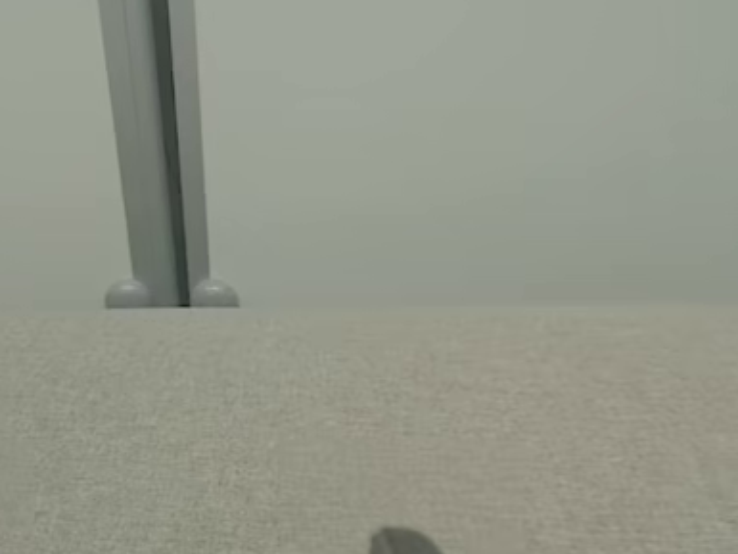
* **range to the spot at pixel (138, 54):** 72.4 cm
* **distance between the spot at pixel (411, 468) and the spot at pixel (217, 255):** 48.4 cm
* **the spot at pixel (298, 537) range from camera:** 28.8 cm
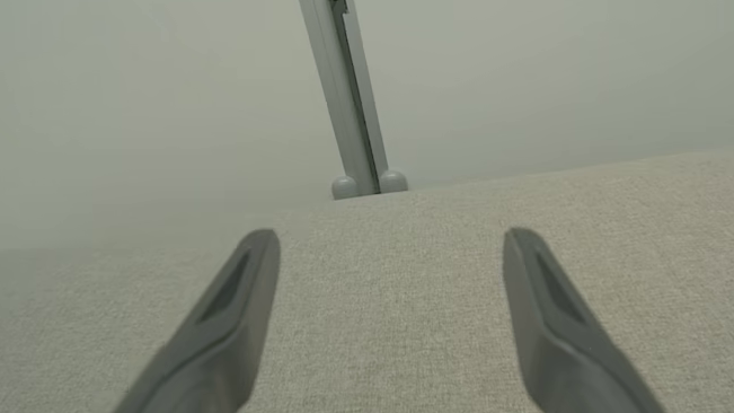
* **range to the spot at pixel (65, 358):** 35.8 cm
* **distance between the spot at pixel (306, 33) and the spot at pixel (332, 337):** 51.6 cm
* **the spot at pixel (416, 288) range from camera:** 34.5 cm
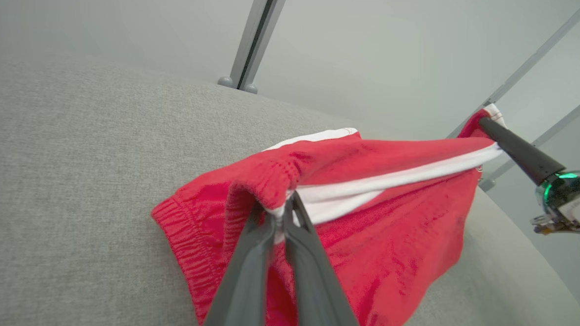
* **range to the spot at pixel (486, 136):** 25.7 cm
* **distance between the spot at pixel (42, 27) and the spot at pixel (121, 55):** 14.4 cm
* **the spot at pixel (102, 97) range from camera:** 21.6 cm
